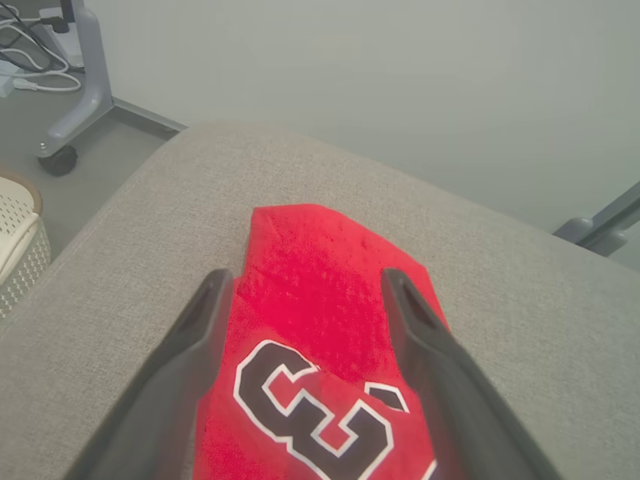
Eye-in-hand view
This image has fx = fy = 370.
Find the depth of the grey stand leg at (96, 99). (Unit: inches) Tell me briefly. The distance between the lens and the grey stand leg at (96, 99) is 28.9 in.
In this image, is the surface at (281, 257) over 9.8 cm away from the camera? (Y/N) Y
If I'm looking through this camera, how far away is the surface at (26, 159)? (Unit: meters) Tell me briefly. The surface at (26, 159) appears at a camera distance of 0.731 m.
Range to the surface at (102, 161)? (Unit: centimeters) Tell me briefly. From the lens, the surface at (102, 161) is about 74.1 cm away.
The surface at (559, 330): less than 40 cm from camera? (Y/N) Y
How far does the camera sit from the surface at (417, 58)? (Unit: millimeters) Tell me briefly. The camera is separated from the surface at (417, 58) by 537 mm.
